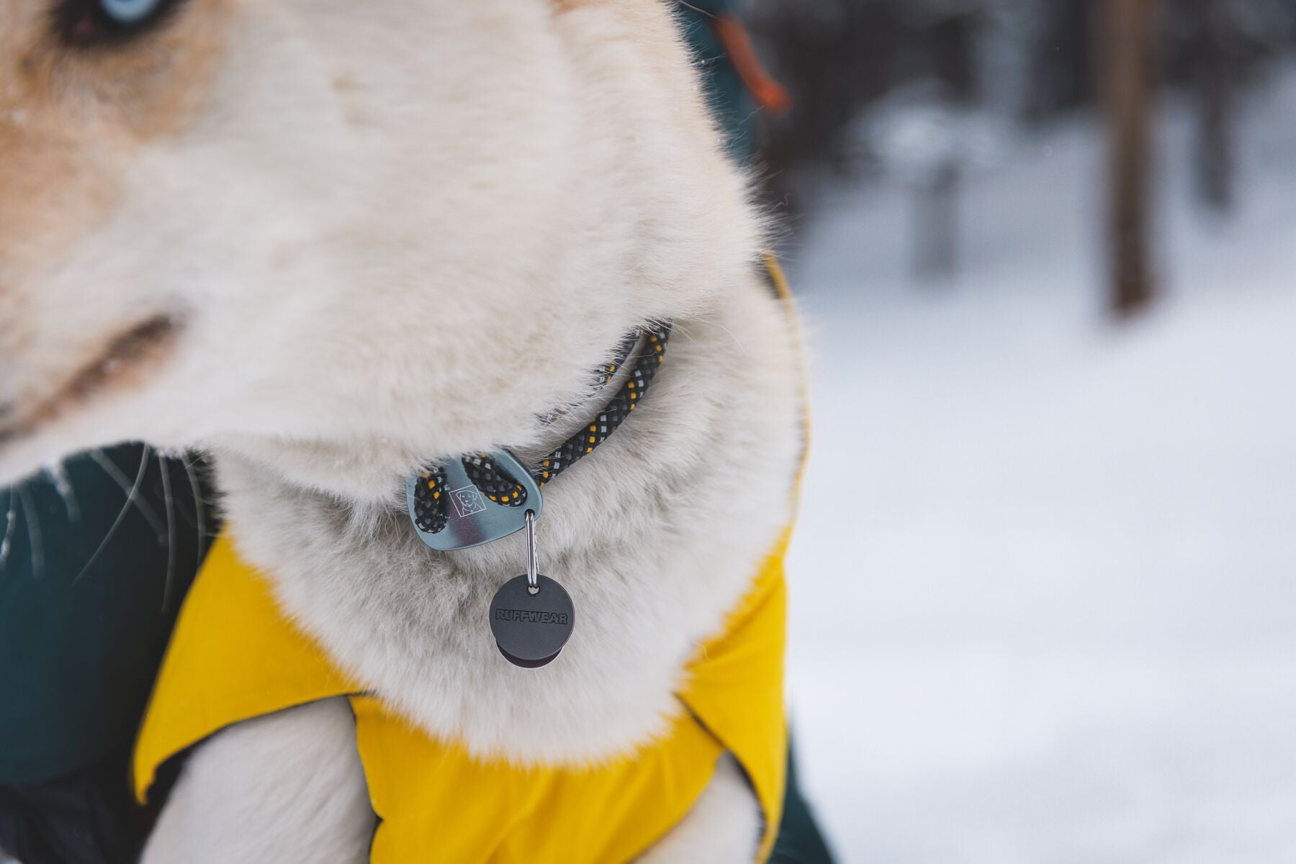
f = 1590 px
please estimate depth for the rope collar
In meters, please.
0.556

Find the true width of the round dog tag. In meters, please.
0.029

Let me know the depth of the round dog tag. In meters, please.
0.555

